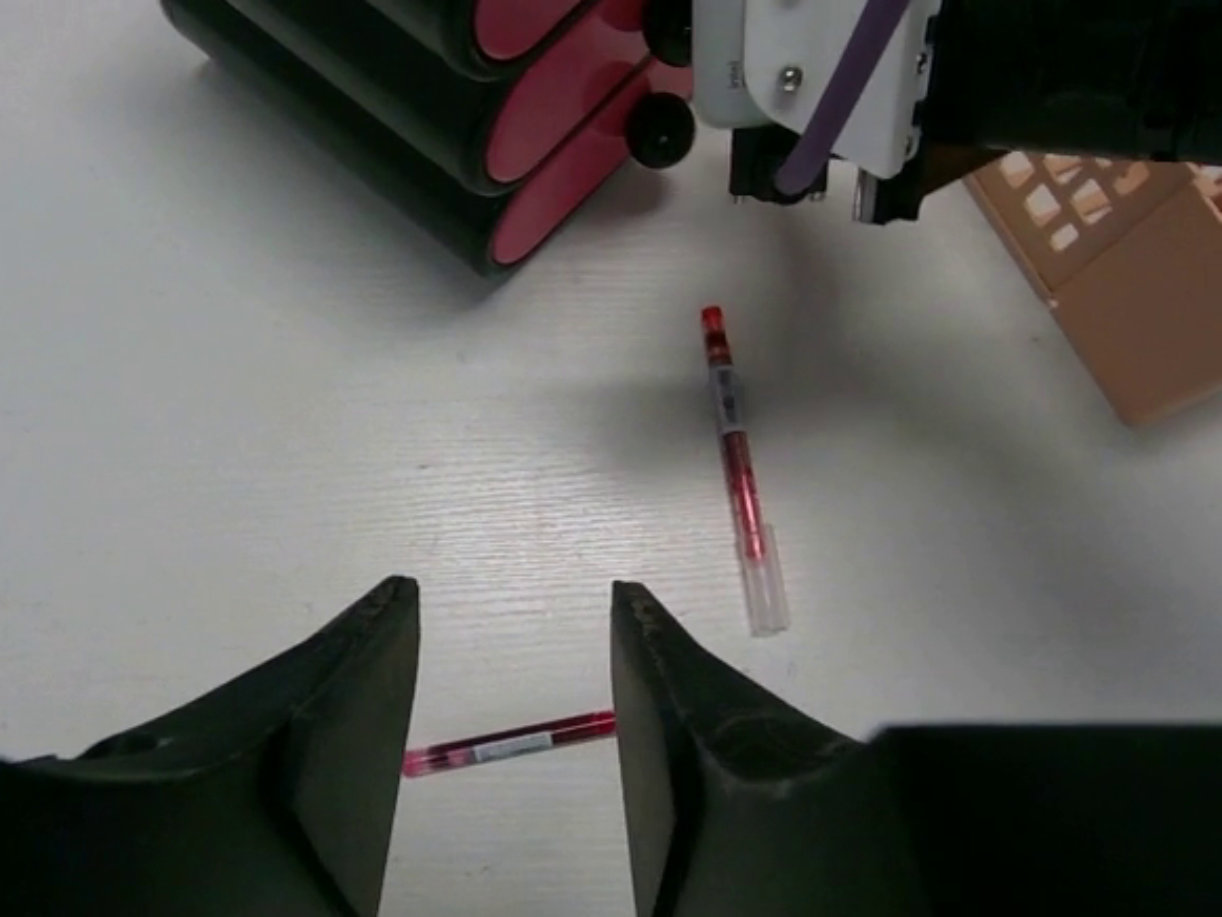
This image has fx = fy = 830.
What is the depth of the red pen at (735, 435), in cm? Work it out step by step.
True size ≈ 14.3 cm
Edge pixels: (712, 307), (772, 634)
Size in pixels = √((772 − 712)² + (634 − 307)²) = 332 px
Depth = focal length × true size ÷ size in pixels = 830 × 14.3 ÷ 332 = 35.8 cm
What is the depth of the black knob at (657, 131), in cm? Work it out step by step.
True size ≈ 2.9 cm
Edge pixels: (625, 131), (695, 131)
Size in pixels = 695 − 625 = 70 px
Depth = focal length × true size ÷ size in pixels = 830 × 2.9 ÷ 70 = 34.4 cm
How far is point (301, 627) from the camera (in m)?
0.334
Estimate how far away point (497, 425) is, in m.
0.355
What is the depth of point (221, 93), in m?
0.392
